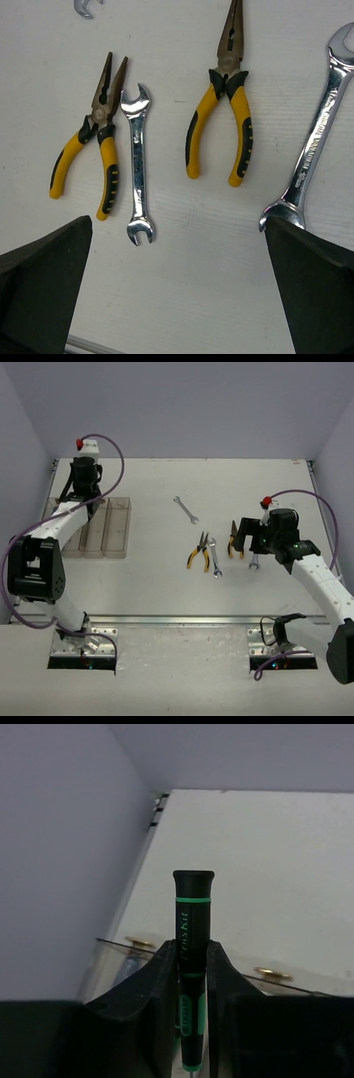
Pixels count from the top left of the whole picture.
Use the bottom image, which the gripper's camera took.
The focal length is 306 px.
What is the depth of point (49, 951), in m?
0.365
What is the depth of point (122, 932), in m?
0.413
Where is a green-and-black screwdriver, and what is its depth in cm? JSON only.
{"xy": [193, 907], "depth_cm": 12.9}
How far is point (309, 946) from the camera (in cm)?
32.7
